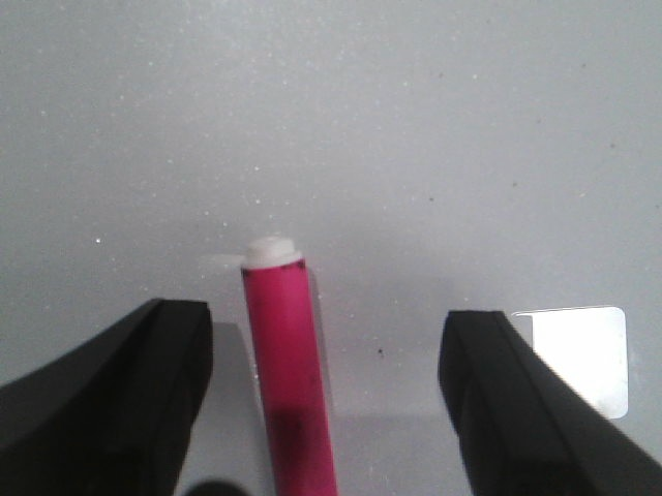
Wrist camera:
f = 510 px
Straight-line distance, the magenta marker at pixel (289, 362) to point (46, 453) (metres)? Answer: Around 0.062 m, point to point.
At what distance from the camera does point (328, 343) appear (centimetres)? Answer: 13.3 cm.
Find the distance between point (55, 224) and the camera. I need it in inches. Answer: 5.2 in from the camera.
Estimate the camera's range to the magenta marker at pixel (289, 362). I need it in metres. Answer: Somewhere near 0.120 m.
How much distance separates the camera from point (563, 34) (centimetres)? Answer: Depth: 12.7 cm.
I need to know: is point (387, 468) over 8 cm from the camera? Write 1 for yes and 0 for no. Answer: 1
